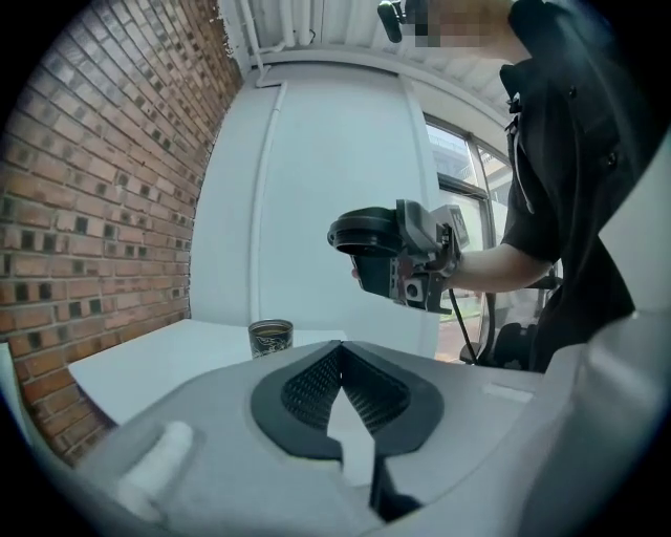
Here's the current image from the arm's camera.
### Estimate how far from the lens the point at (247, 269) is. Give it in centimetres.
I'd estimate 69.7 cm.

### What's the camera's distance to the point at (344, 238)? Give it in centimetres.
The point at (344, 238) sits about 15.4 cm away.

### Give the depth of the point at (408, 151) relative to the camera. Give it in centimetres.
I'd say 81.1 cm.

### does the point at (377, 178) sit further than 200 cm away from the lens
No

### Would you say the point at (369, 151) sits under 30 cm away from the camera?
No

